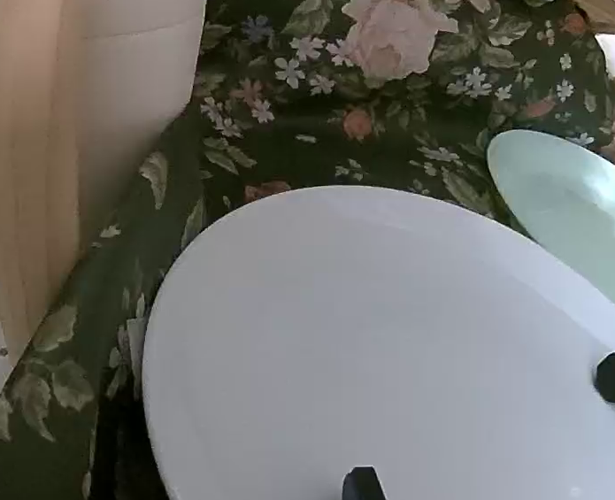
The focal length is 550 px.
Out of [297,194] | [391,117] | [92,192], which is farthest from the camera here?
[391,117]

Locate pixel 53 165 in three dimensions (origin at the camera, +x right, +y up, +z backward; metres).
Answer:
(-0.040, 0.015, -0.081)

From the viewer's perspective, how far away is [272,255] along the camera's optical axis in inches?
6.85

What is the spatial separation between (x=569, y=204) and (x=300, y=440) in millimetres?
257

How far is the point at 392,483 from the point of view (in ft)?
0.443

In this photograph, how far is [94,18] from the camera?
0.098 metres

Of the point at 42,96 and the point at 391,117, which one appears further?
the point at 391,117

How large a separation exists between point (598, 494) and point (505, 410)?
44 mm

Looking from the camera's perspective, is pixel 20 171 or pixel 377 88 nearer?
pixel 20 171

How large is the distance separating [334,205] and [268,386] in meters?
0.079

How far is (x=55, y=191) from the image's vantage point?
3.30 inches

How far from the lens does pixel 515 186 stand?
29.3 centimetres

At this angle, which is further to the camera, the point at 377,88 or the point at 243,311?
the point at 377,88

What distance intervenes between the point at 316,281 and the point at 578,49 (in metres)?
0.245

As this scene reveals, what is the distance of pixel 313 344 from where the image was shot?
0.162 metres

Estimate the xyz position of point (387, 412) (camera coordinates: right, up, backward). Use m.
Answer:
(0.024, -0.047, -0.155)

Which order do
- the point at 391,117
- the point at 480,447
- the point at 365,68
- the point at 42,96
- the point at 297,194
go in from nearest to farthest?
1. the point at 42,96
2. the point at 480,447
3. the point at 297,194
4. the point at 365,68
5. the point at 391,117

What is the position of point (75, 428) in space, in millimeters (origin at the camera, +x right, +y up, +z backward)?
(-40, -30, -84)

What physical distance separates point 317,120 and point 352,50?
0.137 feet

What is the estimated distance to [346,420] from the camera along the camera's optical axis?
0.480ft

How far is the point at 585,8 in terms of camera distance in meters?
0.372

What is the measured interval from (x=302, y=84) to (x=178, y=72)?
5.57 inches

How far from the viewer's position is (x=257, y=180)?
238 millimetres
